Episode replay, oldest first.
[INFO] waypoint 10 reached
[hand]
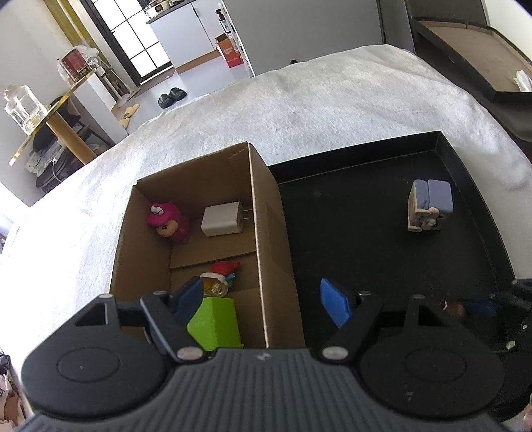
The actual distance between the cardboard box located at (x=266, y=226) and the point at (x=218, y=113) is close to forty-two centimetres.
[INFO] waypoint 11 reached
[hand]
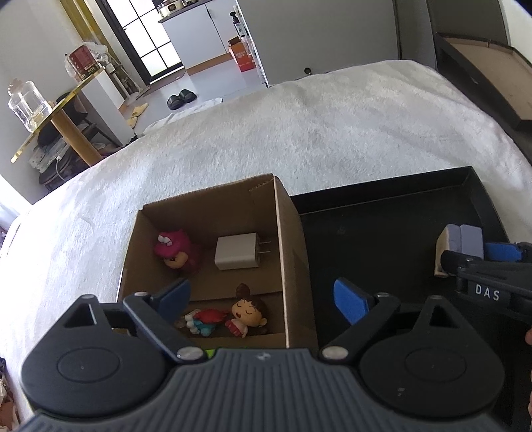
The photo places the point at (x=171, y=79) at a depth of two hundred forty centimetres.
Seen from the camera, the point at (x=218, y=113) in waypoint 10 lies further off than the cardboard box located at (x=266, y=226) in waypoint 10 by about thirty-two centimetres.
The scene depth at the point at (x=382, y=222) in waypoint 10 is twenty-five centimetres.
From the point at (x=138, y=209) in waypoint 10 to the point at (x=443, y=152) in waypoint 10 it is thirty-nine centimetres.
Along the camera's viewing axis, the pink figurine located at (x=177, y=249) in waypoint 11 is twenty-four centimetres out.
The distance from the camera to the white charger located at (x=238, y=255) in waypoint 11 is twenty-six centimetres.
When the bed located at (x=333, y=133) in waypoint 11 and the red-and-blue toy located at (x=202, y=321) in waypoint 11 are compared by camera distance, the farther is the bed.
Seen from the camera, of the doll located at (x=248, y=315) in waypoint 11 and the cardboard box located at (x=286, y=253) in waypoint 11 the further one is the doll.
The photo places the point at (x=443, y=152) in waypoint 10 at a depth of twenty-five centimetres.
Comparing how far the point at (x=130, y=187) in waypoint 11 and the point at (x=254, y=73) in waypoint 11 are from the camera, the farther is the point at (x=254, y=73) in waypoint 11.
